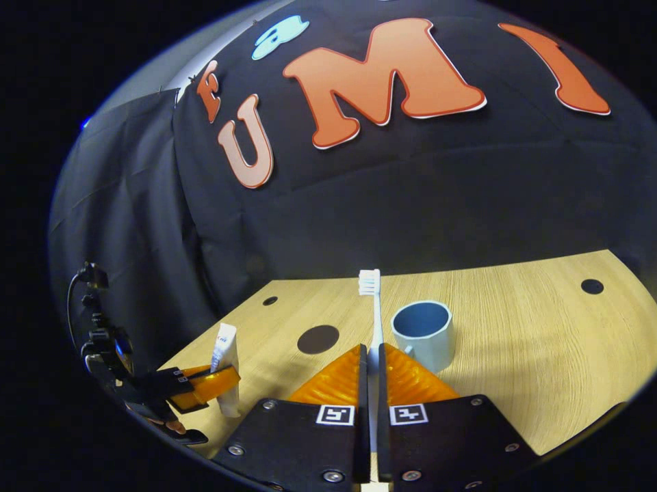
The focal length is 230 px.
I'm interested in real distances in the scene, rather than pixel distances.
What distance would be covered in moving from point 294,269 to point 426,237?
1.672 ft

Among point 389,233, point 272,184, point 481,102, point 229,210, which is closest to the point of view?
point 481,102

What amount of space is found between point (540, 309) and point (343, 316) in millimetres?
417

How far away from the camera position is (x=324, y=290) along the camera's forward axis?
2.129 feet

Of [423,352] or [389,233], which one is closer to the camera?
[423,352]

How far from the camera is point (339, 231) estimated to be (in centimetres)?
58.1

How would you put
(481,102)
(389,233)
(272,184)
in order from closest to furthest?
(481,102) → (389,233) → (272,184)

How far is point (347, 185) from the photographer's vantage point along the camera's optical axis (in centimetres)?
48.6

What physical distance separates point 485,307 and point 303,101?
63.0 cm

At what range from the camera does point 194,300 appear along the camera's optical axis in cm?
78.7

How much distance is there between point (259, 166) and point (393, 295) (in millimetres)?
565

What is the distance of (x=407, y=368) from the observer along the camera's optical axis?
0.314 feet

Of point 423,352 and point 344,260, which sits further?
point 344,260

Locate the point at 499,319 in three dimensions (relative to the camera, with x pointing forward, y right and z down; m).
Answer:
(0.266, 0.281, 0.143)

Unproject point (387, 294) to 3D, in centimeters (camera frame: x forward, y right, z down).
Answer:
(49.9, 13.8, 13.4)

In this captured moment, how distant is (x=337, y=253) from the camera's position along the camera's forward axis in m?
0.635

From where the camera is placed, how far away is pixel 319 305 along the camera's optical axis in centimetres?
57.3

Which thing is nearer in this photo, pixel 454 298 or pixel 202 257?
pixel 454 298

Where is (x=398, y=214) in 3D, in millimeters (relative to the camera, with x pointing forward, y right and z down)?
(458, 152, -80)

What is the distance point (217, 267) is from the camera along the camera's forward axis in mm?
857

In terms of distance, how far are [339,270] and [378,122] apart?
484 mm

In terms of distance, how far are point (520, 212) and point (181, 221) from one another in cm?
109.8

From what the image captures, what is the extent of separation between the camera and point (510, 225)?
1.065 feet
